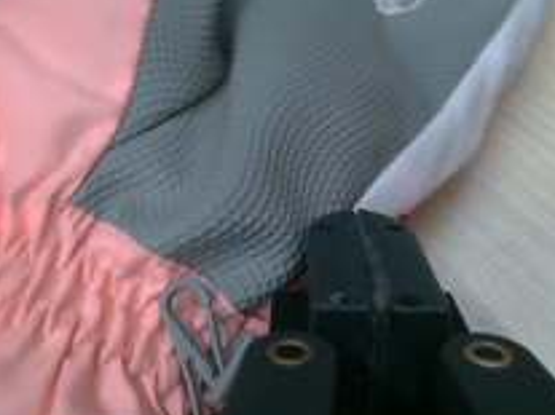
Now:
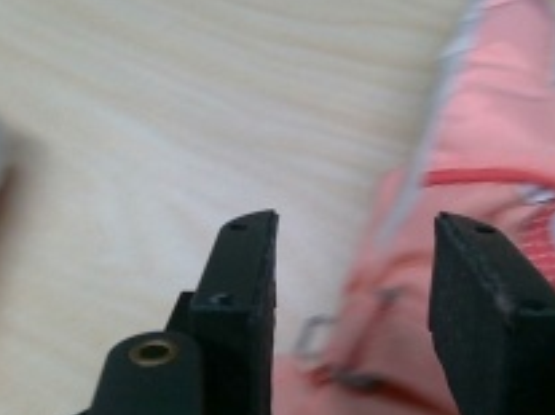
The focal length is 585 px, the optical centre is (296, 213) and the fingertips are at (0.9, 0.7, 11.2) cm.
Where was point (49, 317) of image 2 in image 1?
out of view
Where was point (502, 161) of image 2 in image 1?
out of view
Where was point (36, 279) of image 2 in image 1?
[544, 158]
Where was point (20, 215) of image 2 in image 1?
[532, 72]
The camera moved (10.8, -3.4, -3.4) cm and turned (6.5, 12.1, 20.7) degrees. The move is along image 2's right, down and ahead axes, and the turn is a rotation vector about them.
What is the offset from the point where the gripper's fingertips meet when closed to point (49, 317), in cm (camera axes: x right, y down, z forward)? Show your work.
Same point in image 1: out of view, so can't triangulate
Depth by eye ~ 18.0 cm
Right of the camera = (x - centre x) * depth / focal length = (49 - 296) * 18.0 / 585 = -7.6 cm
Down from the camera = (y - centre y) * depth / focal length = (317 - 213) * 18.0 / 585 = 3.2 cm
From the fingertips = (right, down, depth) - fingertips = (-7.6, 3.2, 18.0) - (0.9, 0.7, 11.2) = (-8.5, 2.5, 6.8) cm
Between the fingers? no
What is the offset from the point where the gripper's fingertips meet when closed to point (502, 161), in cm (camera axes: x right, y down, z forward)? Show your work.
Same point in image 1: out of view, so can't triangulate
Depth by eye ~ 13.6 cm
Right of the camera = (x - centre x) * depth / focal length = (502 - 296) * 13.6 / 585 = 4.8 cm
Down from the camera = (y - centre y) * depth / focal length = (161 - 213) * 13.6 / 585 = -1.2 cm
From the fingertips = (right, down, depth) - fingertips = (4.8, -1.2, 13.6) - (0.9, 0.7, 11.2) = (3.9, -1.9, 2.4) cm
Between the fingers? no
